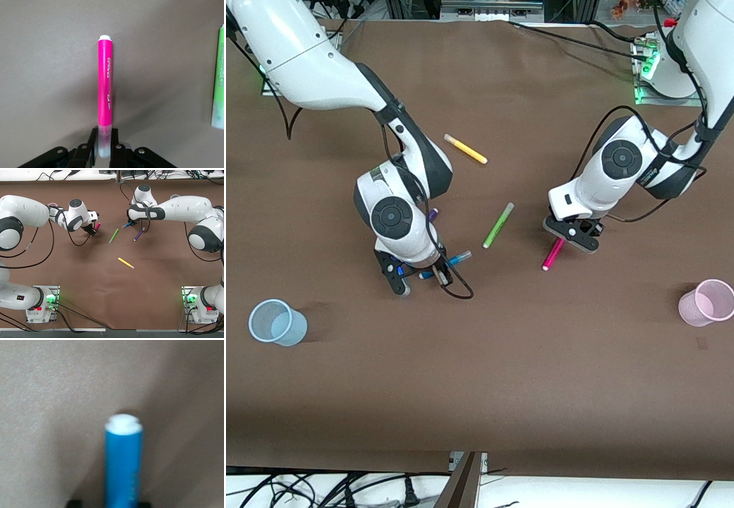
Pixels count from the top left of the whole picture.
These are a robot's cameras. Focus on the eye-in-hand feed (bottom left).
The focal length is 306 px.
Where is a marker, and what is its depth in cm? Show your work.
Position in the image: (121, 487)
Edges: (106, 505), (137, 505)
Size in pixels = 137 - 106 = 31 px
Actual size ≈ 1.5 cm
Depth = focal length × actual size / size in pixels = 306 × 1.5 / 31 = 14.8 cm
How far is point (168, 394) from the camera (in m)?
0.139
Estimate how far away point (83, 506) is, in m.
0.157
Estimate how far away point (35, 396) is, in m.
0.143
